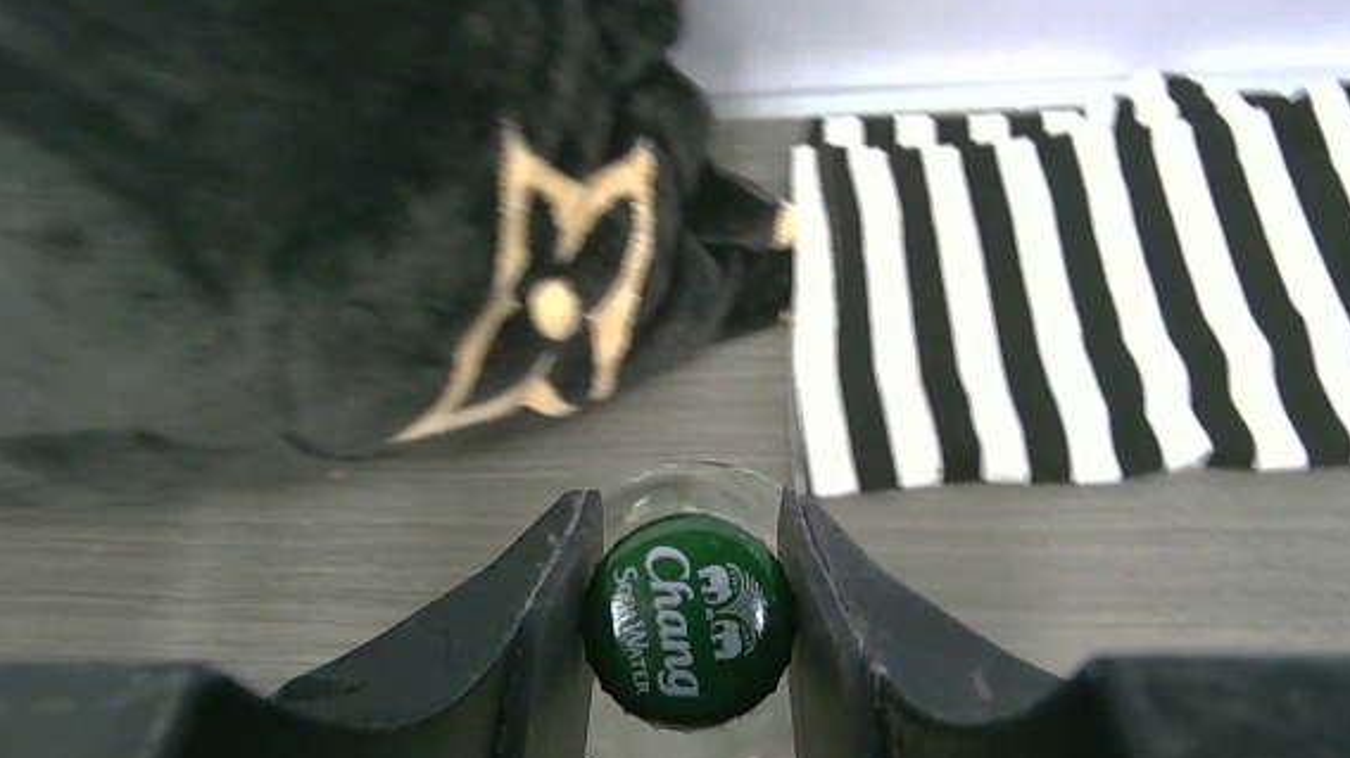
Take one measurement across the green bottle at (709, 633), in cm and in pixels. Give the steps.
Real span ≈ 2.6 cm
Endpoints: (583, 633), (792, 633)
Span in the image = 792 - 583 = 209 px
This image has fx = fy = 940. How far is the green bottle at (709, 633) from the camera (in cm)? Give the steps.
Depth = focal length * real span / span in the image = 940 * 2.6 / 209 = 11.7 cm
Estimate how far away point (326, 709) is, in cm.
6.6
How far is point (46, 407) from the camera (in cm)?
31.5
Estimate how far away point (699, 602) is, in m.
0.116
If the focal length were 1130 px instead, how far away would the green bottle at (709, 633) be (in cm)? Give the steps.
Depth = focal length * real span / span in the image = 1130 * 2.6 / 209 = 14.1 cm
